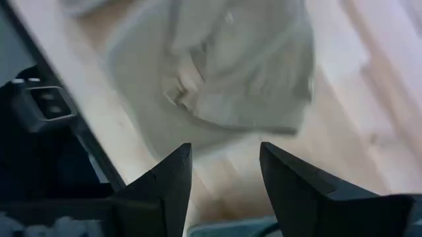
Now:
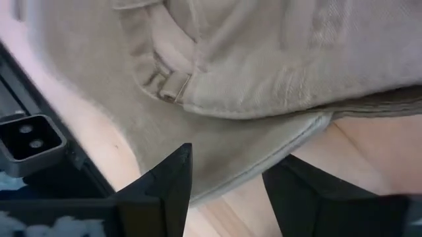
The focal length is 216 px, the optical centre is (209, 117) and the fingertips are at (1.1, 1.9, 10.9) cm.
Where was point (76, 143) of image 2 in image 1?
[80, 117]
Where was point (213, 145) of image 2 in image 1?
[204, 135]
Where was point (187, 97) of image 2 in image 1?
[196, 109]
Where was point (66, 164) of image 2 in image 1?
[67, 129]
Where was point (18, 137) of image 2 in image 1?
[42, 101]
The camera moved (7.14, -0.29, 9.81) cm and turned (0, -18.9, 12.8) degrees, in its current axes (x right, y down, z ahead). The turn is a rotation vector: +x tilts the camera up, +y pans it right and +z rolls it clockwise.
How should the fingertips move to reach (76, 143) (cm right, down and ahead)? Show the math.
In image 1: (80, 117)
Lens distortion: small
Corrected for the turn = (80, 117) rotated by (0, 18.9, -12.8) degrees = (165, 135)
Disparity in x = 165 - 76 = 89 px
Pixels from centre = 165 - 209 = -44 px
Depth = (focal length * move right - pixels from centre * move ahead) / disparity = (216 * 7.14 - (-44) * 9.81) / 89 = (1542.24 - (-431.64)) / 89 = 1973.88 / 89 = 22.2 cm
Right of the camera ~ -13.9 cm
Down from the camera ~ 2.7 cm
Offset = (right, down, depth) - fingertips = (-13.9, 2.7, 22.2) - (1.1, 1.9, 10.9) = (-15.0, 0.8, 11.3) cm
Between the fingers? no
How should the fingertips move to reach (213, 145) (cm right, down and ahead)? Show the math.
In image 1: (204, 135)
Lens distortion: small
Corrected for the turn = (204, 135) rotated by (0, 18.9, -12.8) degrees = (281, 128)
Disparity in x = 281 - 213 = 68 px
Pixels from centre = 281 - 209 = 72 px
Depth = (focal length * move right - pixels from centre * move ahead) / disparity = (216 * 7.14 - 72 * 9.81) / 68 = (1542.24 - 706.32) / 68 = 835.92 / 68 = 12.3 cm
Right of the camera = (x - centre x) * depth / focal length = (213 - 209) * 12.3 / 216 = 0.2 cm
Down from the camera = (y - centre y) * depth / focal length = (145 - 117) * 12.3 / 216 = 1.6 cm
Offset = (right, down, depth) - fingertips = (0.2, 1.6, 12.3) - (1.1, 1.9, 10.9) = (-0.9, -0.3, 1.4) cm
Between the fingers? maybe
